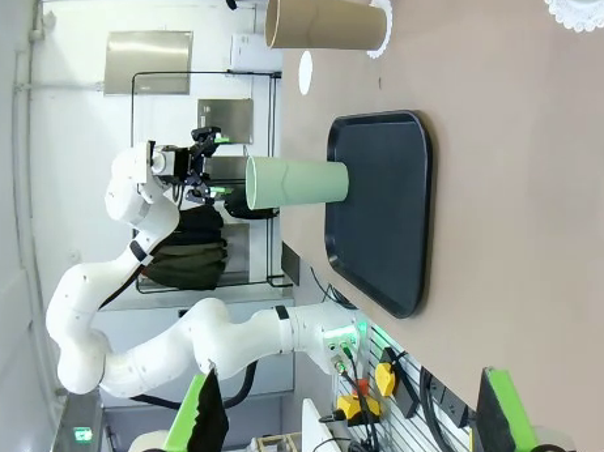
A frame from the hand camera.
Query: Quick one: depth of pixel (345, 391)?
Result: 1.09 m
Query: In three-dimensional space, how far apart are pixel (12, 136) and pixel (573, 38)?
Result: 4.33 m
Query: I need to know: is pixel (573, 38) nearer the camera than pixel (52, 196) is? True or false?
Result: True
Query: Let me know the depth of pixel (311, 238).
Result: 0.98 m
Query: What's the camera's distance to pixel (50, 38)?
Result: 3.82 m
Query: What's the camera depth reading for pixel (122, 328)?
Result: 4.12 m
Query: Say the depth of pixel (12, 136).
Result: 3.58 m
